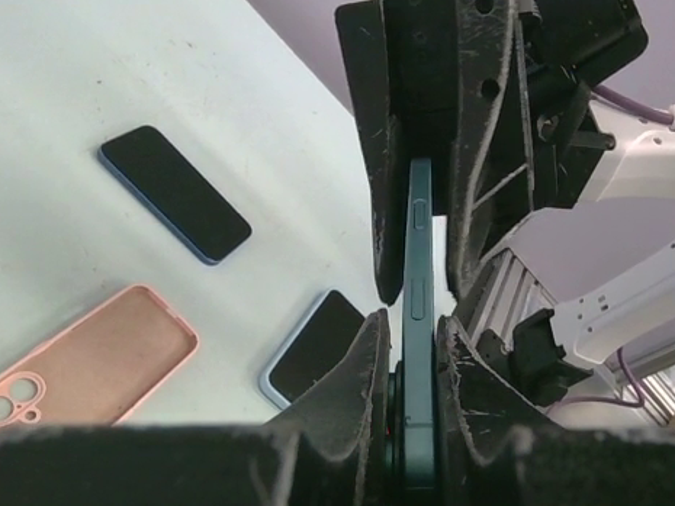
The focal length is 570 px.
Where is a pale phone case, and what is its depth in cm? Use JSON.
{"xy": [89, 374], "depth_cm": 40.3}
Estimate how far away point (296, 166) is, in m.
0.69
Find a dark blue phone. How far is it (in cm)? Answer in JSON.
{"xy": [141, 157], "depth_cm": 52.8}
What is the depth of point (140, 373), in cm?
42.8
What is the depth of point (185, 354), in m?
0.46
